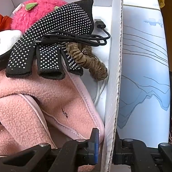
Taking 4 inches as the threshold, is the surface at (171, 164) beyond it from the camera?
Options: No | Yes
No

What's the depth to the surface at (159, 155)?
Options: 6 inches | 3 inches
3 inches

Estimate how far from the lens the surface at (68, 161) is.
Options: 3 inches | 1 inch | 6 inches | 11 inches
3 inches

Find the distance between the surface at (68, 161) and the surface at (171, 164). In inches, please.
2 inches.

